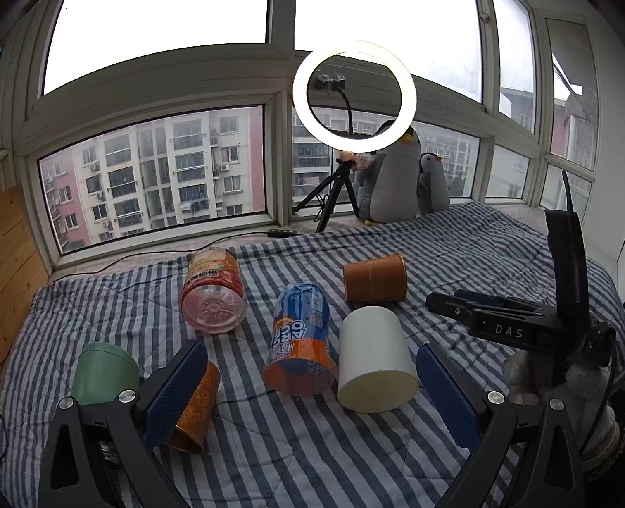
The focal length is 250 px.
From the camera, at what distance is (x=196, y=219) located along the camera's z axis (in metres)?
0.60

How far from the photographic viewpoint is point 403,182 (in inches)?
25.15

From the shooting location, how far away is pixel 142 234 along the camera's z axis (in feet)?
1.83

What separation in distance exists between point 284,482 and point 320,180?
0.66 meters

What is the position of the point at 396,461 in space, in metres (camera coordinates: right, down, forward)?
(0.076, 0.185, 0.164)

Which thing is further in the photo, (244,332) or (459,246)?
(459,246)

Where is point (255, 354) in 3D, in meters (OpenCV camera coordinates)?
(-0.068, 0.119, 0.282)

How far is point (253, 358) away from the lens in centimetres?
27.6

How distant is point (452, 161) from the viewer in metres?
0.87

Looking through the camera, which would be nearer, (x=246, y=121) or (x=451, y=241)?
(x=246, y=121)

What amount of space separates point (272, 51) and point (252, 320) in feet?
1.84

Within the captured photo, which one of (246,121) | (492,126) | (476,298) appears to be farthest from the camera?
(492,126)

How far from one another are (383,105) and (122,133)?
2.193ft

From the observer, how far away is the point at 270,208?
2.139 feet

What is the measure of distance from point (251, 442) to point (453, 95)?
1.10 metres

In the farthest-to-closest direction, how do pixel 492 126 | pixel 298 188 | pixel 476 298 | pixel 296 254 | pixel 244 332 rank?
pixel 492 126 > pixel 298 188 > pixel 296 254 > pixel 244 332 > pixel 476 298

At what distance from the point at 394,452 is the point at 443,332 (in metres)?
0.19

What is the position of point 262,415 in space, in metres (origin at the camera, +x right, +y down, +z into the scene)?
(-0.049, 0.159, 0.211)

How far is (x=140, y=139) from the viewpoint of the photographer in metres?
0.45

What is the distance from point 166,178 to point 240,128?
0.21 meters

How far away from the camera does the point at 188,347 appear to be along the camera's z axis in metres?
0.09

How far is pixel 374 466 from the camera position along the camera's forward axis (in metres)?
0.16

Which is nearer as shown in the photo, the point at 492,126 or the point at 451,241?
the point at 451,241
